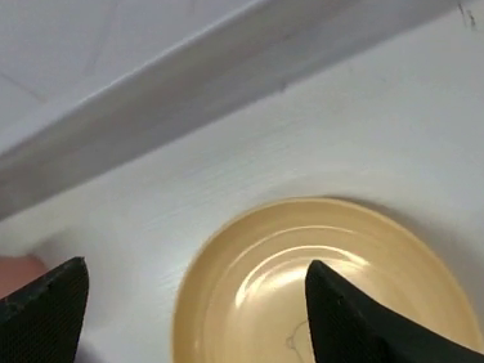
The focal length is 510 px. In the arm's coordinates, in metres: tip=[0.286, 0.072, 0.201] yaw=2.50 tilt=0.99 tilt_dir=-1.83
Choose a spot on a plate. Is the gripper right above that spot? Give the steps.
Plate: at (242, 344)
Spot straight below the gripper: (356, 243)
Error right in the picture ≈ -0.077 m
Error up in the picture ≈ -0.070 m
Picture right, in the arm's axes = (cos(yaw), sin(yaw)) = (cos(2.50), sin(2.50)) = (-0.801, 0.598)
Picture up, in the arm's axes = (-sin(yaw), cos(yaw)) = (-0.598, -0.801)
Move = error right · picture right + error up · picture up = -0.077 · (-0.801, 0.598) + (-0.070) · (-0.598, -0.801) = (0.104, 0.010) m
Target = tip + move = (0.286, 0.072) + (0.104, 0.010) = (0.390, 0.082) m
Length of the move = √(0.104² + 0.010²) = 0.104 m
Lined up (within 0.02 m)? 0.104 ≥ 0.02, so no
